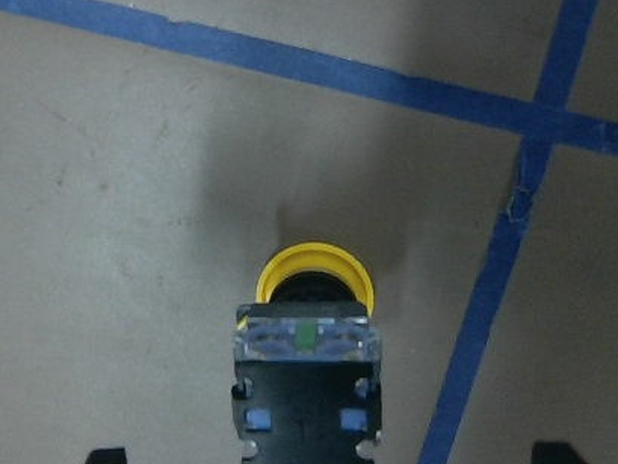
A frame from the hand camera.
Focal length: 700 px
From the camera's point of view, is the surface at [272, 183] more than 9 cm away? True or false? True.
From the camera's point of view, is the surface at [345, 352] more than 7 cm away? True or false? True.
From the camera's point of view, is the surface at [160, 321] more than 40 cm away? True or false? False.
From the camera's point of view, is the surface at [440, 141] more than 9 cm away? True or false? True.
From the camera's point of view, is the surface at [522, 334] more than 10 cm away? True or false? True.
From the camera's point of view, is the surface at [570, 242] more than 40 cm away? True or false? False.
